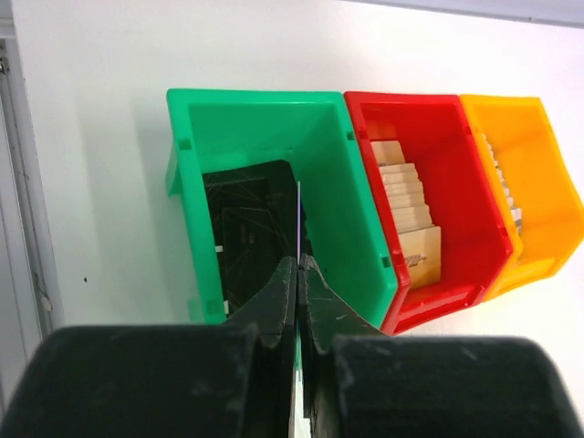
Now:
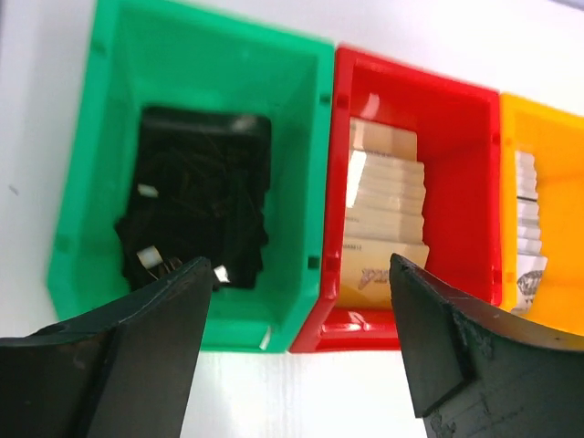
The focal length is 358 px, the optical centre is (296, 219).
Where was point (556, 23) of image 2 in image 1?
[459, 27]
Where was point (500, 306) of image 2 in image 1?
[513, 252]
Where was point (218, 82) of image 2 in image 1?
[251, 143]
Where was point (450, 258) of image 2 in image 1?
[460, 230]
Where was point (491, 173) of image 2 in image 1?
[473, 157]
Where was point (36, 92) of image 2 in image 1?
[95, 193]
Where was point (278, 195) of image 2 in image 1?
[320, 221]
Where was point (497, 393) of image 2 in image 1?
on the gripper
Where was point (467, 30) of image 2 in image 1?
[402, 48]
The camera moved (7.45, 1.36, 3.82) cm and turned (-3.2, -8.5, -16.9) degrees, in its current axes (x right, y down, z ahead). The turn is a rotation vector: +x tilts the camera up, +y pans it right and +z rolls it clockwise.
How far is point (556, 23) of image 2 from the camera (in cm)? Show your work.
In image 1: (459, 27)
Lens distortion: small
Without the rotation = (459, 27) rotated by (3.2, 8.5, 16.9) degrees = (595, 52)
Disparity in x = 595 - 556 = 39 px
Pixels from centre = 595 - 296 = 299 px
Depth = (focal length * move right - pixels from centre * move ahead) / disparity = (358 * 7.45 - 299 * 3.82) / 39 = (2667.1 - 1142.18) / 39 = 1524.92 / 39 = 39.1 cm
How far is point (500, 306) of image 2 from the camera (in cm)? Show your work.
In image 1: (513, 252)
Lens distortion: small
Without the rotation = (513, 252) rotated by (3.2, 8.5, 16.9) degrees = (571, 310)
Disparity in x = 571 - 500 = 71 px
Pixels from centre = 571 - 296 = 275 px
Depth = (focal length * move right - pixels from centre * move ahead) / disparity = (358 * 7.45 - 275 * 3.82) / 71 = (2667.1 - 1050.5) / 71 = 1616.6 / 71 = 22.8 cm
